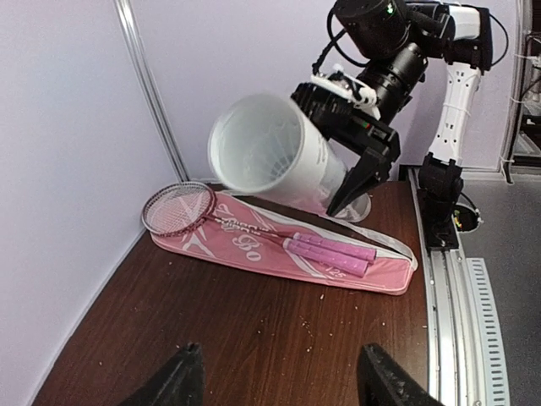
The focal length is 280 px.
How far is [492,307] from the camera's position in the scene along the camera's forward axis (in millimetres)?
368

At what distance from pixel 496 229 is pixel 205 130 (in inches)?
32.77

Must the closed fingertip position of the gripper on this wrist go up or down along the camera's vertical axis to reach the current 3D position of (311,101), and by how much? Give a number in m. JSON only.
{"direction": "up", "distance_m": 0.133}

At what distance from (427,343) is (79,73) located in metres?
0.93

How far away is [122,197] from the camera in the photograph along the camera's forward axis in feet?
2.34

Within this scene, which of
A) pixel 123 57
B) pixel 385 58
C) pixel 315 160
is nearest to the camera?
pixel 315 160

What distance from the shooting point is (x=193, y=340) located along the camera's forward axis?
45.6cm

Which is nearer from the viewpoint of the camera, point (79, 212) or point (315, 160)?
point (315, 160)

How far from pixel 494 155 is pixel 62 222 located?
111.4cm

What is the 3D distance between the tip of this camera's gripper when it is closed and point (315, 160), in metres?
0.12

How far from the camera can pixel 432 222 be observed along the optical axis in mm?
538

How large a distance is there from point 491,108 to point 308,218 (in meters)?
0.56

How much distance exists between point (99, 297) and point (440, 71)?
974 mm

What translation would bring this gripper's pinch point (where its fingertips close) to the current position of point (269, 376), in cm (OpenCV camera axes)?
(-1.4, 19.8, 29.0)

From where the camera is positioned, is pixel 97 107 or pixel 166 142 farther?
pixel 166 142

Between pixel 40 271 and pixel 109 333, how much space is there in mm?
210

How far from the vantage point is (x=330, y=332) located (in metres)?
0.42

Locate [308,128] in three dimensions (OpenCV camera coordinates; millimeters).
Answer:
(18, -49, 164)

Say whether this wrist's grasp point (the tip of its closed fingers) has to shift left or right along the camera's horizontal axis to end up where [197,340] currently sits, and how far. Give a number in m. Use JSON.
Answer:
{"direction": "left", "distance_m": 0.143}

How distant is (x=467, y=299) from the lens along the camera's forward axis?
1.301 feet

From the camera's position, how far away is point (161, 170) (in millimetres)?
871

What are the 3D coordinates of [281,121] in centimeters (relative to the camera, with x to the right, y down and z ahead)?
(0.2, -5.7, 17.6)

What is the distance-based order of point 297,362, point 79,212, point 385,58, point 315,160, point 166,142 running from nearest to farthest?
point 315,160, point 385,58, point 297,362, point 79,212, point 166,142

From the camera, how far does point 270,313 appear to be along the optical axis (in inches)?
18.73

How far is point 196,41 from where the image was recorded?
661mm

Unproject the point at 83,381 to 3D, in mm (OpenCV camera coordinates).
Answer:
(-381, 331, 398)

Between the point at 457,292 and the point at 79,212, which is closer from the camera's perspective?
the point at 457,292
